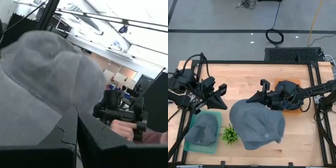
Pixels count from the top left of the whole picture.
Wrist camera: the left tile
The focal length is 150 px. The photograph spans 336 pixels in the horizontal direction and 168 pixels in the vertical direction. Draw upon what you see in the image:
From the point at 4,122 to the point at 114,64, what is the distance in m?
4.71

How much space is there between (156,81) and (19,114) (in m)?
2.17

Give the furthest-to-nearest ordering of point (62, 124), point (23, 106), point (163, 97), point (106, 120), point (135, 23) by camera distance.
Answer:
point (135, 23), point (163, 97), point (106, 120), point (23, 106), point (62, 124)

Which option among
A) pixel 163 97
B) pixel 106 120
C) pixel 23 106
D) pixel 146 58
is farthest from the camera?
pixel 146 58

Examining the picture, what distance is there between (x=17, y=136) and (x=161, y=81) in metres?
2.18

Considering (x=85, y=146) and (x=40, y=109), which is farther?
(x=40, y=109)

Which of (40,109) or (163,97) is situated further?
(163,97)

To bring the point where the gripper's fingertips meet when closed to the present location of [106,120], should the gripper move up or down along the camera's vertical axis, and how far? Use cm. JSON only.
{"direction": "down", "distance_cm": 9.6}

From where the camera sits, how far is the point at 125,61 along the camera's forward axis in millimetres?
4642

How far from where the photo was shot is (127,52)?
4611 millimetres

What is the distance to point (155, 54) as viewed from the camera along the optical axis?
4300mm

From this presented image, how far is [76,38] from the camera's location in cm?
493.0

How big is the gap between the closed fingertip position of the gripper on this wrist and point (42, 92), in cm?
5.8

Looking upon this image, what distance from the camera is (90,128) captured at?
0.07m

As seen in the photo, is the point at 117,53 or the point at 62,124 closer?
the point at 62,124

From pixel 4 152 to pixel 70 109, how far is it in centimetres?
6.8

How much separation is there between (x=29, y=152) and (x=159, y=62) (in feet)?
15.39

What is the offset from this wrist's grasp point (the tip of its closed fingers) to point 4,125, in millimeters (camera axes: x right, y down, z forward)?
(-66, 19, 21)

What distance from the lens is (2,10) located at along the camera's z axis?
470.5cm

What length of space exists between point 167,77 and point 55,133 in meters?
2.28

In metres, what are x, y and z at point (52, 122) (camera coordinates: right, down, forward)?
(-0.031, 0.038, 0.148)

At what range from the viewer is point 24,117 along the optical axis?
13.9 centimetres

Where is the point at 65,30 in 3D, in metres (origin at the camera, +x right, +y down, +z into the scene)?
(-0.601, -1.755, 4.942)

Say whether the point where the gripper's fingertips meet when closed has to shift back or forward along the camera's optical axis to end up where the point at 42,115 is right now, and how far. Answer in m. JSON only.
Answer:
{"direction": "forward", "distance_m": 0.036}

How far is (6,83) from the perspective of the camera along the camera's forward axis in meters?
0.15

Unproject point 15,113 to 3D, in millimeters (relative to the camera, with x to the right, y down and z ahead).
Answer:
(-66, 28, 138)

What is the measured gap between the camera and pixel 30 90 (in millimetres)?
153
